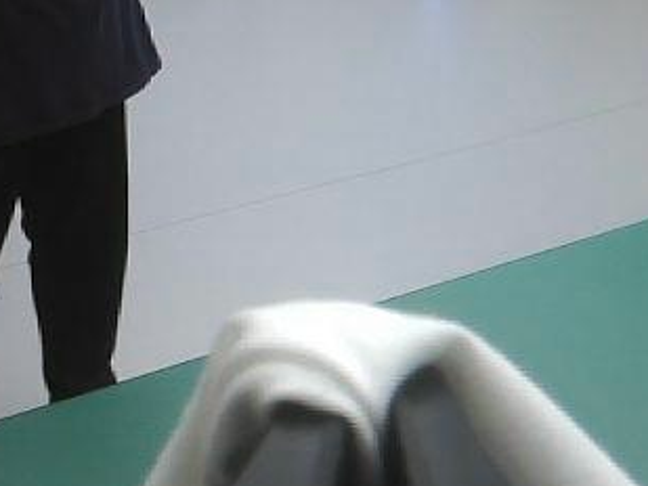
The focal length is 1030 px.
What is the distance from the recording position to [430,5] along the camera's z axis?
3.955 metres

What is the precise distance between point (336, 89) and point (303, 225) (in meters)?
0.832

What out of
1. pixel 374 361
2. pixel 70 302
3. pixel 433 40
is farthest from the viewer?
pixel 433 40

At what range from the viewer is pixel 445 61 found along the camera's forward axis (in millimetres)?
3479

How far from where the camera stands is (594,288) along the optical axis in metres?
1.006

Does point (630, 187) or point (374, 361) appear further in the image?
point (630, 187)

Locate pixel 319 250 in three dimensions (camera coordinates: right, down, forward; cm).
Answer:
(-1.0, 1.7, 255.5)

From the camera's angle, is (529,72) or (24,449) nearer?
(24,449)

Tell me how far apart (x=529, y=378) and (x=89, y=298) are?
1.062m

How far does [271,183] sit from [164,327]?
658mm

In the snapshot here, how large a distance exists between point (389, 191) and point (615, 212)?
593mm

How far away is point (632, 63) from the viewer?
339.8 cm

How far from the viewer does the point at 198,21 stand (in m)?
3.903

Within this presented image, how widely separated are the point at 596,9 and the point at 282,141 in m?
1.519

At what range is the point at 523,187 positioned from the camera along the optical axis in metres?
2.769

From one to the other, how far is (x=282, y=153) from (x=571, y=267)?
2009 mm

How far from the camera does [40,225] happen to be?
1.689 meters

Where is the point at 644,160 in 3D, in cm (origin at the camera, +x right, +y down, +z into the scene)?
(89.8, -23.2, 286.5)

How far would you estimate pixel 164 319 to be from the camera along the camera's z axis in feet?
7.764

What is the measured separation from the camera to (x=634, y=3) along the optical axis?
389.4 centimetres

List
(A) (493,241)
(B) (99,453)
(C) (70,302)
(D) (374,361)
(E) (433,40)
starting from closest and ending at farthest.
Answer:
(D) (374,361) → (B) (99,453) → (C) (70,302) → (A) (493,241) → (E) (433,40)

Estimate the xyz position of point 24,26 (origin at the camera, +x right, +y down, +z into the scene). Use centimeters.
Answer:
(-40.1, -29.2, 139.3)

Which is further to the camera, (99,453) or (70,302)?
(70,302)
